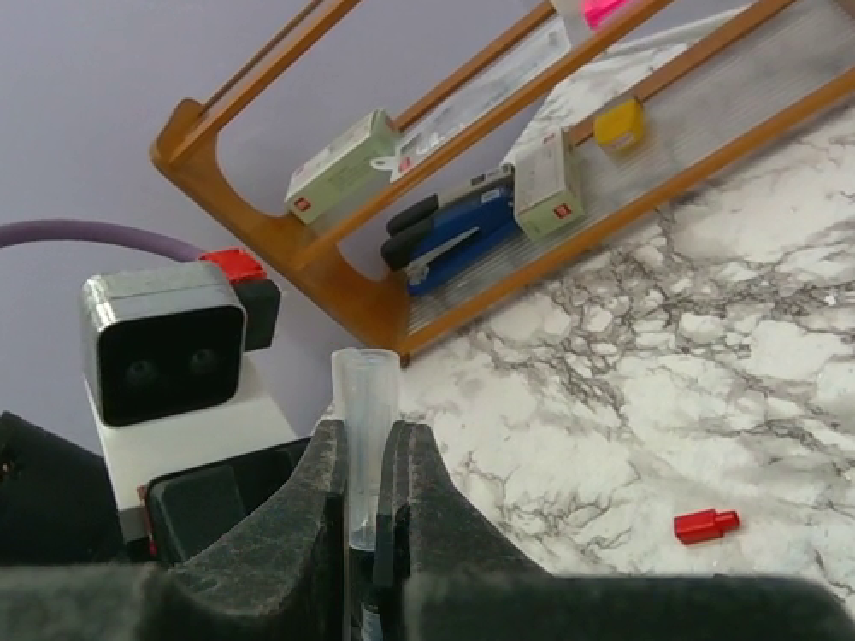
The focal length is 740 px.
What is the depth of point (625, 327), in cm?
55.8
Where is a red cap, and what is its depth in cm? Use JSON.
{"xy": [701, 525], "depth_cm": 40.5}
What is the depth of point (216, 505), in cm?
19.8
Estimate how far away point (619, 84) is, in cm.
78.4
